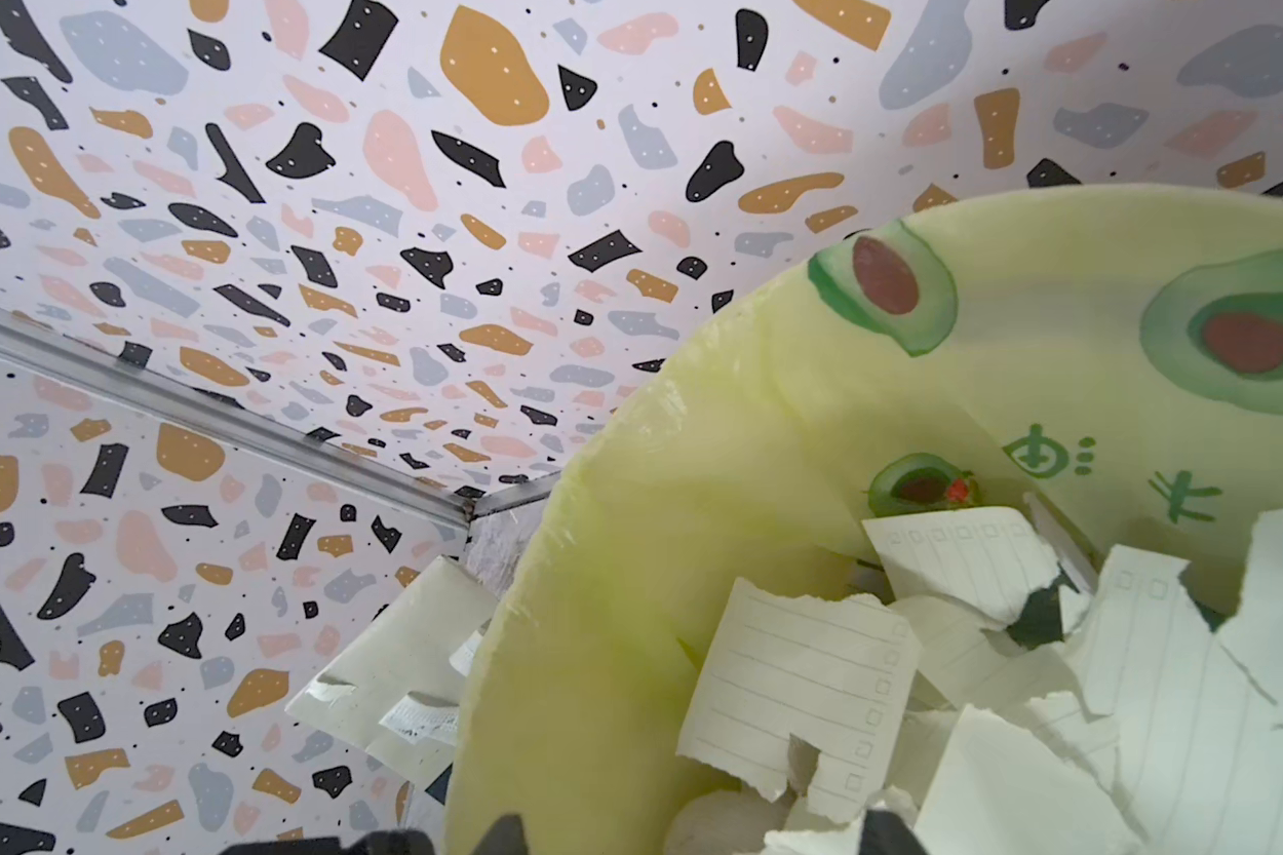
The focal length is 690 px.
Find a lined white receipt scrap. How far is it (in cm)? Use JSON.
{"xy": [810, 668], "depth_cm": 23.6}
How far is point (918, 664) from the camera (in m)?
0.229
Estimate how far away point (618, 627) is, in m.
0.235
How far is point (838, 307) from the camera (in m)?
0.191
